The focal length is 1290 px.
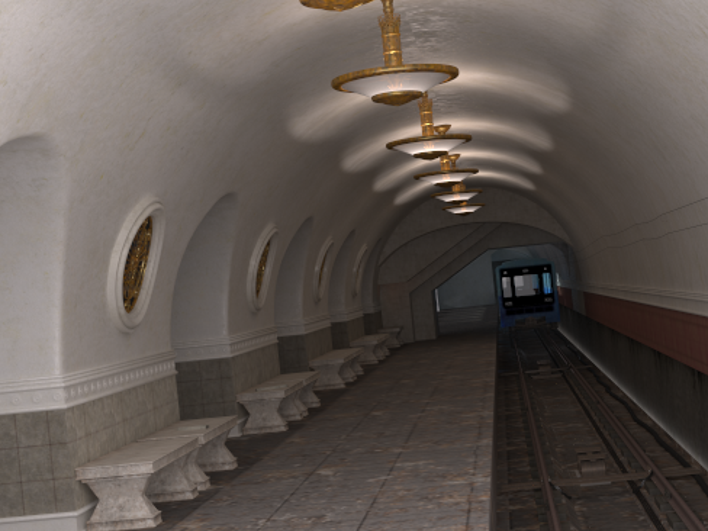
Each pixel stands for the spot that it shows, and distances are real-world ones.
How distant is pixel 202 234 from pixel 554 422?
1003 cm

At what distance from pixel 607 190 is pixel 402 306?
55.5 ft

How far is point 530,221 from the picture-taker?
33.8 metres

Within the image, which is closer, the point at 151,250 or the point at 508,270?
the point at 151,250

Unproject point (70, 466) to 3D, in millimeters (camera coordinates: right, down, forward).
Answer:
(-2144, 1524, 9875)

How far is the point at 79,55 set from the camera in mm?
8159

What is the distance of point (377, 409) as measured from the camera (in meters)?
17.3

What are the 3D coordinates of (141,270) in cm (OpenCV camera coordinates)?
(-193, 5, 1184)

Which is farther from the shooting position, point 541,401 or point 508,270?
point 508,270

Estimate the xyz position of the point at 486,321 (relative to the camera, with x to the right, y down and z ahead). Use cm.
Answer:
(479, 201, 4615)

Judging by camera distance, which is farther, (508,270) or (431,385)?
(508,270)

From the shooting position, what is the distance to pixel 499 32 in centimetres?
1191

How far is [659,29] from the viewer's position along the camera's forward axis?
29.7ft

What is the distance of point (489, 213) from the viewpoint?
111 feet

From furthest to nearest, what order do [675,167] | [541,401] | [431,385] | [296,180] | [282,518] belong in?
[541,401] → [431,385] → [296,180] → [675,167] → [282,518]

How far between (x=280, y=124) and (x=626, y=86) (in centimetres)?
401

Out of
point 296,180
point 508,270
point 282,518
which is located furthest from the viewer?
point 508,270

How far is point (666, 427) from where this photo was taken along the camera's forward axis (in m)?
19.4

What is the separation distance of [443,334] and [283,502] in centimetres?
2872

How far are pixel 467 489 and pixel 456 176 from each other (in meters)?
9.93

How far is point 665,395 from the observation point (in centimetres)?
1922

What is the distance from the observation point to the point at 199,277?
15811 mm

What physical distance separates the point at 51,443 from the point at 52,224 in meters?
1.68
